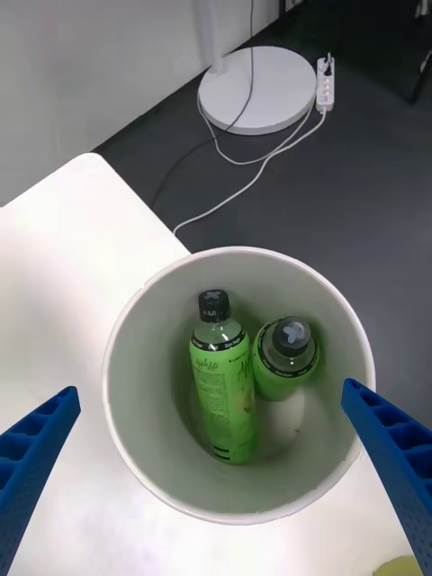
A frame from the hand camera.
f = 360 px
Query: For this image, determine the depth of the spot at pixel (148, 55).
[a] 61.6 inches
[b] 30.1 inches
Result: a
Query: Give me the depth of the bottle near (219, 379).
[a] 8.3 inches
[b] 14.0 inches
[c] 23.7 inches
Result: b
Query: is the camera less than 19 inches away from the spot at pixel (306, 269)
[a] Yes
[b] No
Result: a
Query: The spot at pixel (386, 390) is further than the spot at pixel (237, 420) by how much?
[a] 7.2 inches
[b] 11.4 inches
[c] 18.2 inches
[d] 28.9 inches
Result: d
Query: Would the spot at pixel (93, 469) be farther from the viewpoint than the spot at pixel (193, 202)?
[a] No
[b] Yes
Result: a
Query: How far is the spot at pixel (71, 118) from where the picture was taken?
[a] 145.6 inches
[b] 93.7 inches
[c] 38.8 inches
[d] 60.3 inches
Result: d
